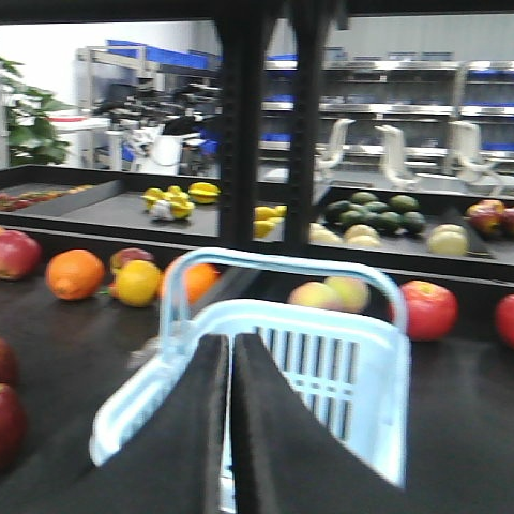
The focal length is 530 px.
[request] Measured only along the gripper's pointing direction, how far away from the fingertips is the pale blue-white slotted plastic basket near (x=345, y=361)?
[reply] Approx. 13.6in
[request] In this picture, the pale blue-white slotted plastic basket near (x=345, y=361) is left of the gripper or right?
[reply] Right
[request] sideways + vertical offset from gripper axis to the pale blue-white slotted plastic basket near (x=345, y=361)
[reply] Right 4.7in, then down 9.1in
